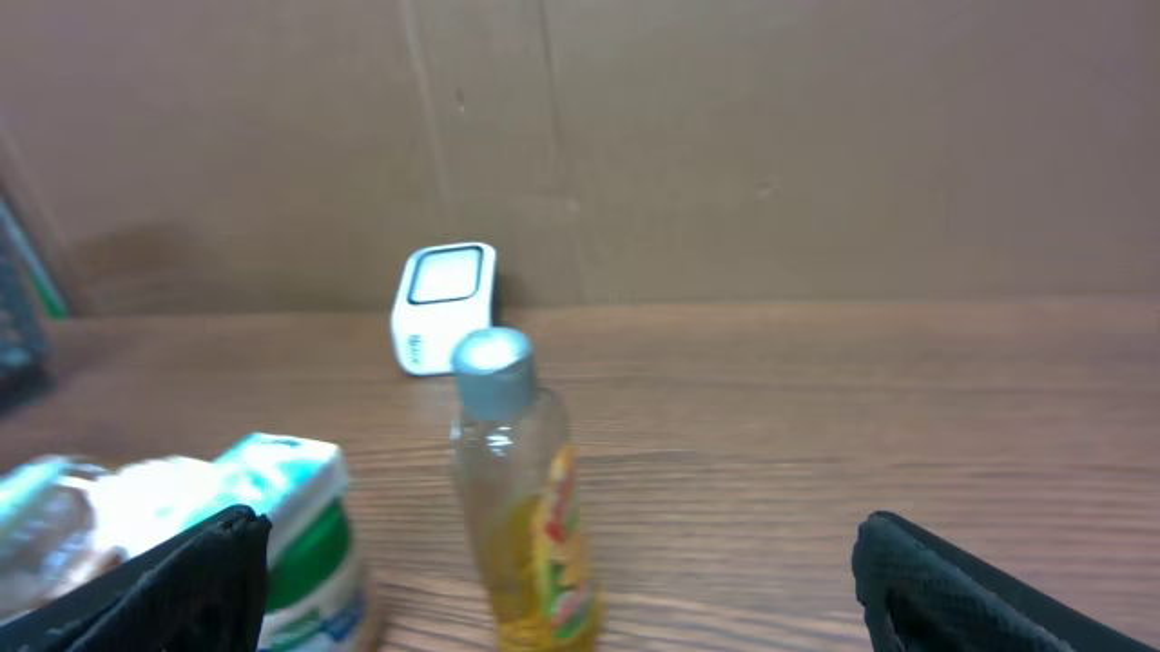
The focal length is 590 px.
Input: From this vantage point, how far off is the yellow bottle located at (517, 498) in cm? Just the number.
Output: 22.3
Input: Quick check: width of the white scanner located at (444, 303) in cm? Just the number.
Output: 9.4
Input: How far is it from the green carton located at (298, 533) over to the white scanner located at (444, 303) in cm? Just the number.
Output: 30.6
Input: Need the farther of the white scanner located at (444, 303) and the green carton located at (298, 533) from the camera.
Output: white scanner
